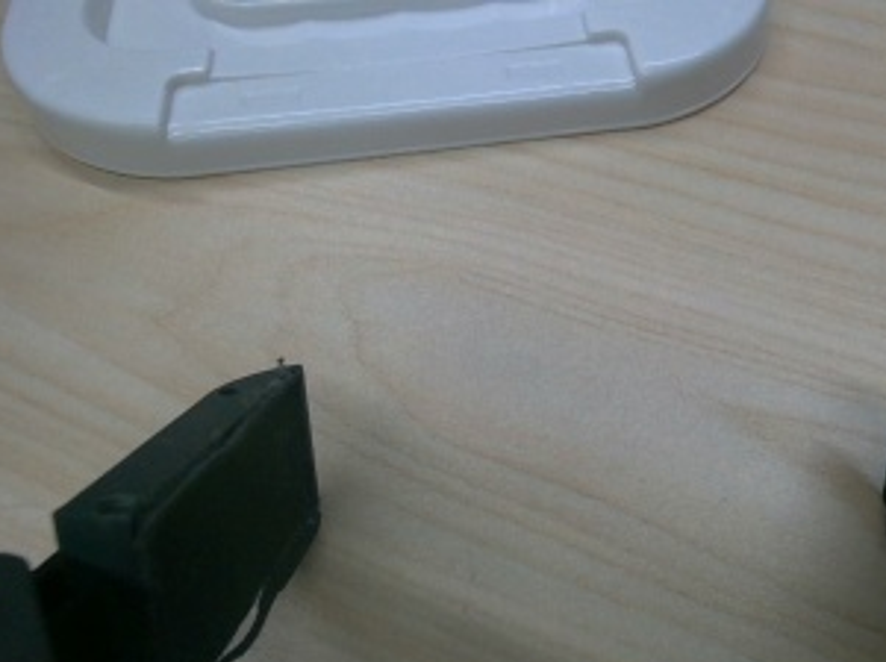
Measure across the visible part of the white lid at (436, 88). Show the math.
Physical span: about 14.3 cm
Edge pixels: (19, 88), (728, 88)
Span in the image = 728 - 19 = 709 px
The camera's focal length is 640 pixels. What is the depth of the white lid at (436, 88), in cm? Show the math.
Distance from the camera = focal length * physical span / span in the image = 640 * 14.3 / 709 = 12.9 cm
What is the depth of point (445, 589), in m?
0.09
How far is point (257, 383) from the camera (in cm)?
7.4
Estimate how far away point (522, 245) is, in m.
0.12
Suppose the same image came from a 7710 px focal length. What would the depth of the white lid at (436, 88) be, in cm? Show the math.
Distance from the camera = focal length * physical span / span in the image = 7710 * 14.3 / 709 = 155.5 cm
